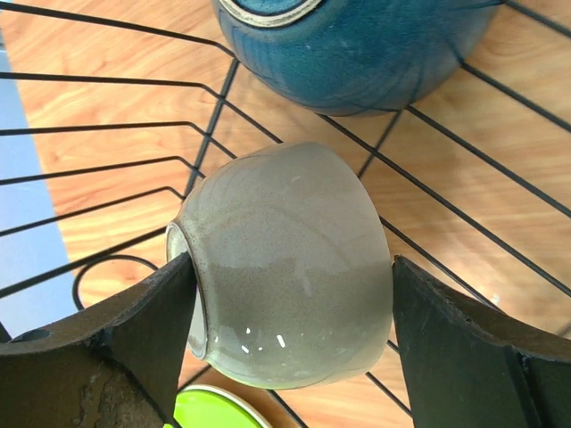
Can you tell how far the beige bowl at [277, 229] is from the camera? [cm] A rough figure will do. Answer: The depth is 13 cm.
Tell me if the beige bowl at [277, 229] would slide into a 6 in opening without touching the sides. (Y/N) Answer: Y
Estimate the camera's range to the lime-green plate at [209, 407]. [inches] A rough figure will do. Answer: Close to 13 in.
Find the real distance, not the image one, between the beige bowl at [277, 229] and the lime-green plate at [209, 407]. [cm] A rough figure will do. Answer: They're about 26 cm apart.
